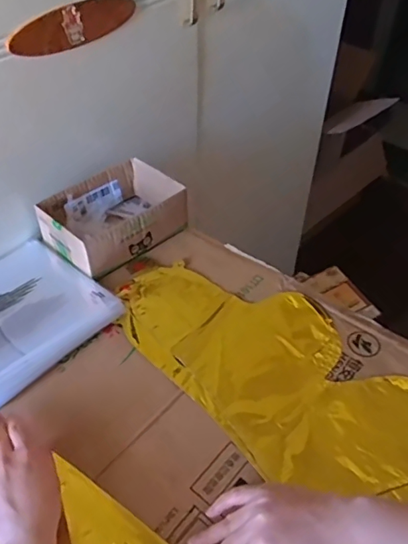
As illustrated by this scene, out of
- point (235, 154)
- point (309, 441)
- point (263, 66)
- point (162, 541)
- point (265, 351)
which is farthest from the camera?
point (235, 154)

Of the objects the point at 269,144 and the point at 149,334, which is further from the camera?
the point at 269,144

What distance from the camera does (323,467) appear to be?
1.687ft

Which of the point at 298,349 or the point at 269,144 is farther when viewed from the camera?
the point at 269,144

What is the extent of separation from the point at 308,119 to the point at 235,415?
100.0 cm

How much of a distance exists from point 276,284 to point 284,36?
2.586ft

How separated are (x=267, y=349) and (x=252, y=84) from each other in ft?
2.99

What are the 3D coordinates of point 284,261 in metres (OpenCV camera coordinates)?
(0.252, -0.033, 1.603)

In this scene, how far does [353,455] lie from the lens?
51.8 cm

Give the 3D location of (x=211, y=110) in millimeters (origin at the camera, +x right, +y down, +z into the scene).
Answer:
(18, -432, 1365)

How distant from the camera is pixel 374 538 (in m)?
0.41

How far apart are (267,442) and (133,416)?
5.78 inches

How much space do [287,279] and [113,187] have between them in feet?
1.00

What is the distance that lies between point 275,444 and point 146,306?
0.24m

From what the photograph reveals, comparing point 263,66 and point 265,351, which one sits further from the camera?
point 263,66

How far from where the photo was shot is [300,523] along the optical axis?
40.6 centimetres

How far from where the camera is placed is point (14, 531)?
0.41 metres

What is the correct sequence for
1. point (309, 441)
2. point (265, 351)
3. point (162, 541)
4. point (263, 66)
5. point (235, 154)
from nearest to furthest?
point (162, 541)
point (309, 441)
point (265, 351)
point (263, 66)
point (235, 154)

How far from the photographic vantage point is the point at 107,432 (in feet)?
1.75

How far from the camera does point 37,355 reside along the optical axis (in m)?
0.60

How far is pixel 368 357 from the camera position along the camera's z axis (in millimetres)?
619

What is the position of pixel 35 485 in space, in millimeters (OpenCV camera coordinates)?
(-152, 193, 442)

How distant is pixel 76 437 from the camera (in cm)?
52.6
